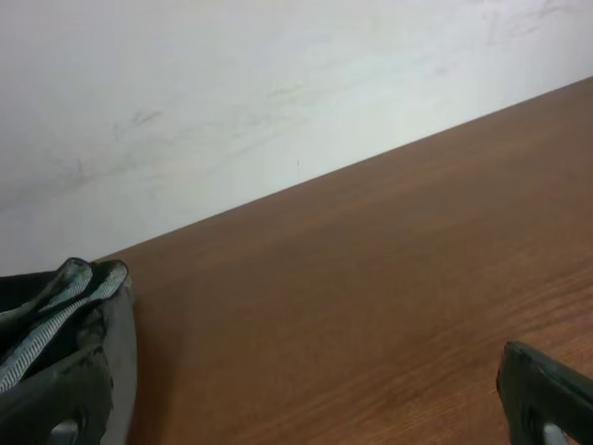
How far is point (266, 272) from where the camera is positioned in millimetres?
454

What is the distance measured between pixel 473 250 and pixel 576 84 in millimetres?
518

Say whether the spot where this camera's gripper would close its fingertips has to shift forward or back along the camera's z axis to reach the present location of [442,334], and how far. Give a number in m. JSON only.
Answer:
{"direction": "forward", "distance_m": 0.217}

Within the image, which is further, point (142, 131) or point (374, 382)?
point (142, 131)

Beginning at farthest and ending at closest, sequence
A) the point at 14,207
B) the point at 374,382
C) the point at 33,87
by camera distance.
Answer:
the point at 14,207
the point at 33,87
the point at 374,382

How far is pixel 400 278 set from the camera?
0.382 m

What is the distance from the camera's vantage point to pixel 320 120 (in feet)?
2.012

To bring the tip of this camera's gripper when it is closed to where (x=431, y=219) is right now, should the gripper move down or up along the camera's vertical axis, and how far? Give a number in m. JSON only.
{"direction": "up", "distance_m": 0.037}

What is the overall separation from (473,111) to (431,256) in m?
0.388

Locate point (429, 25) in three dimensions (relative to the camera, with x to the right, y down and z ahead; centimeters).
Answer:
(20.0, -29.6, 59.4)

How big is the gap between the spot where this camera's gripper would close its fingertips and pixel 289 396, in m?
0.229

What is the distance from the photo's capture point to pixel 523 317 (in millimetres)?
303

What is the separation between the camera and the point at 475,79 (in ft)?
2.122

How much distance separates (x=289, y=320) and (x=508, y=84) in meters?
0.568

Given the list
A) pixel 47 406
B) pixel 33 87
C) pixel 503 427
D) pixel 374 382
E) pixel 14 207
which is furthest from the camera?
pixel 14 207

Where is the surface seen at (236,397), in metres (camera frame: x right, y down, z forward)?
(-0.047, 0.137, 0.315)

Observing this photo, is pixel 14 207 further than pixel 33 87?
Yes

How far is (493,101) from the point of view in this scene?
26.43 inches

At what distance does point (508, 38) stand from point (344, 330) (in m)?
0.570

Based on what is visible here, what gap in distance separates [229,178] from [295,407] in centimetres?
39.5

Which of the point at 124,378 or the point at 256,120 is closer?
the point at 124,378

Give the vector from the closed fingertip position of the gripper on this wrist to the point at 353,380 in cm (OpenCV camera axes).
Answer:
(4.1, 8.4, 20.4)

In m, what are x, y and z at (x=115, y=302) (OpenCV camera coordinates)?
(-0.167, 0.074, 0.373)

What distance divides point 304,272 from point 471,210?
0.659 ft

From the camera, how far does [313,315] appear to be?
1.220 ft

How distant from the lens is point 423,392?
274 mm

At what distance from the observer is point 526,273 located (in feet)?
1.118
